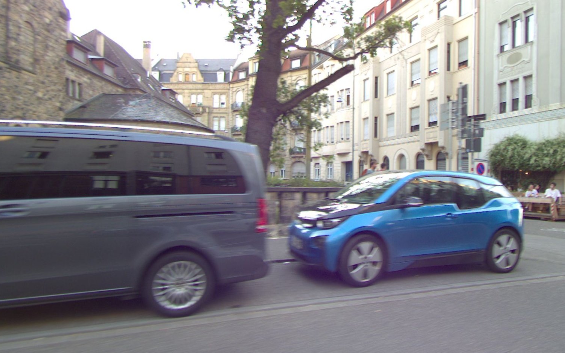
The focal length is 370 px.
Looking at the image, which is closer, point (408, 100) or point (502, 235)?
point (502, 235)

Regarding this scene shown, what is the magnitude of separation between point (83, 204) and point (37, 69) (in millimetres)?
22042

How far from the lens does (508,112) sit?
21.1 metres

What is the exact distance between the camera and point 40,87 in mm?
21571

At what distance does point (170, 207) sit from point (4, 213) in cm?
137

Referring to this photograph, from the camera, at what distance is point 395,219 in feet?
16.7

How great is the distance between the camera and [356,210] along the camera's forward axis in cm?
501

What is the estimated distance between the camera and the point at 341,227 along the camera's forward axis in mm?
4866

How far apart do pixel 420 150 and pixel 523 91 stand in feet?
27.6

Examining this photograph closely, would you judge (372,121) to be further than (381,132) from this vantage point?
Yes

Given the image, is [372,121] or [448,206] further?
[372,121]

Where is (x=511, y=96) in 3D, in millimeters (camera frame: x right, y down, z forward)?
(13852, -4635, 21540)

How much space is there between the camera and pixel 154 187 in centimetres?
384

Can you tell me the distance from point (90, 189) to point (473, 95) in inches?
986

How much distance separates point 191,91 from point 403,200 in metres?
59.8

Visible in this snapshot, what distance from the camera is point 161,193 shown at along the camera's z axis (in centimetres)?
383

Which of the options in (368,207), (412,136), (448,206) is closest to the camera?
(368,207)

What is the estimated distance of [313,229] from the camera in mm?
5056

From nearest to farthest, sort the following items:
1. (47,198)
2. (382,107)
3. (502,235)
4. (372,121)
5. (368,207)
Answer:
(47,198), (368,207), (502,235), (382,107), (372,121)

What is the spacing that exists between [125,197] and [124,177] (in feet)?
0.64

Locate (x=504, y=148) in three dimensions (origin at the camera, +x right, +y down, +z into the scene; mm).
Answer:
(12389, -1509, 19924)

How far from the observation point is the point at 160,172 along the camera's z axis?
3937 millimetres

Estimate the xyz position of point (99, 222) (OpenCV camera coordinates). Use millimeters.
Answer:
(-1723, 415, 3625)
